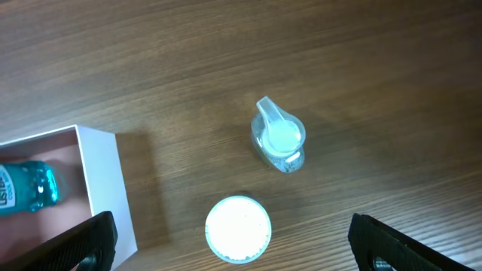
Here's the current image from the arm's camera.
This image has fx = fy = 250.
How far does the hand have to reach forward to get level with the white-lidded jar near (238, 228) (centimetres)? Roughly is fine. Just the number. 16
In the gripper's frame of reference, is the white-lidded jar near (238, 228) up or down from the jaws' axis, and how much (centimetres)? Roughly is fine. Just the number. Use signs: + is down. 16
